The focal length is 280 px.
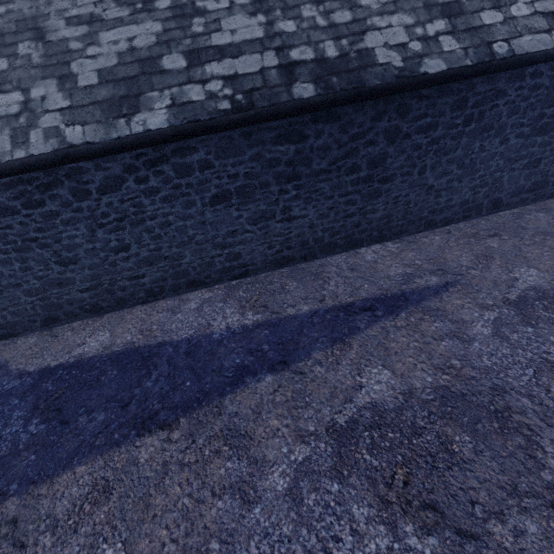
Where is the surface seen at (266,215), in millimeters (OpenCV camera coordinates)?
(-198, -1115, 5062)

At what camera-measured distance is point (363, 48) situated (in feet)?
13.8

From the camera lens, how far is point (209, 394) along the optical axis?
148 inches

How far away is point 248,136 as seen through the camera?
168 inches

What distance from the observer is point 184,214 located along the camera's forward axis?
4727 mm

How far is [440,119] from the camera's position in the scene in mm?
4738

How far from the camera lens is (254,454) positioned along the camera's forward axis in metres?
3.08

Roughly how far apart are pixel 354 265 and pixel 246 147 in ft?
9.66

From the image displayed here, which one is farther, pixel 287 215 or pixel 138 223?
pixel 287 215

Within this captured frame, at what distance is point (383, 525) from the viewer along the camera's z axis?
2.46 metres

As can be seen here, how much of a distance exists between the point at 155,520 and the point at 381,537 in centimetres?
214

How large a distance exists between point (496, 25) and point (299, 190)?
13.0ft

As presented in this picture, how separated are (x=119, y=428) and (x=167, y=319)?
1.91 meters

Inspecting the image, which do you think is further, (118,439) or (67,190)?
(67,190)

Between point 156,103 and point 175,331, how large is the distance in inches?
139

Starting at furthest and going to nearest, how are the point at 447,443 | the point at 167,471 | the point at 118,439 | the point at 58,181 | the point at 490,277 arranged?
the point at 490,277 → the point at 58,181 → the point at 118,439 → the point at 167,471 → the point at 447,443

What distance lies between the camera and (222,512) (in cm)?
271

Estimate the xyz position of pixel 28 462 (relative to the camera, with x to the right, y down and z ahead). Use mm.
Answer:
(-3052, 2277, 3396)

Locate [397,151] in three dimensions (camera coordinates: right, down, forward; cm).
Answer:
(214, -223, 490)

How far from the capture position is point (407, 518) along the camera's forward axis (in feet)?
8.11

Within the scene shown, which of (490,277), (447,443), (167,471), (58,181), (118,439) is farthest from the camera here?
(490,277)

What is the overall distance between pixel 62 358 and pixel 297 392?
407cm
